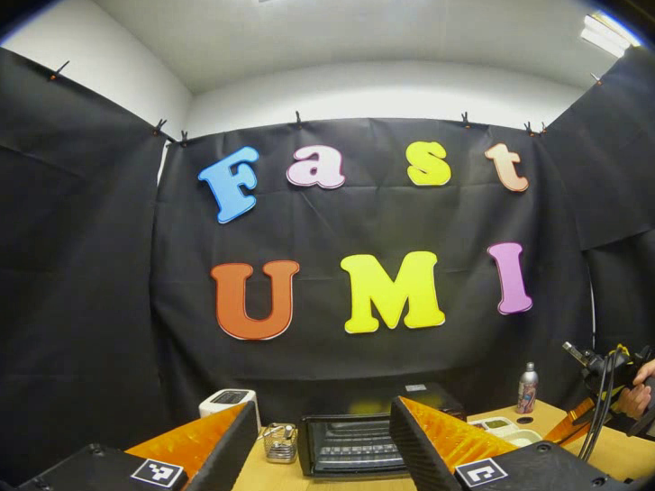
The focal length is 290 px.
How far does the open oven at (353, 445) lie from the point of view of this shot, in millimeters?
503
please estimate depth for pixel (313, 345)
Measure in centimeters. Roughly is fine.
85
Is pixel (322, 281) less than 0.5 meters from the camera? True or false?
False.
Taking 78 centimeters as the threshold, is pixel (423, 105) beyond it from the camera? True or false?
True.
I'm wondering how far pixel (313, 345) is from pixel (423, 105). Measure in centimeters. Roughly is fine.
142
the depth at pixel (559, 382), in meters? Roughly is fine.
0.70
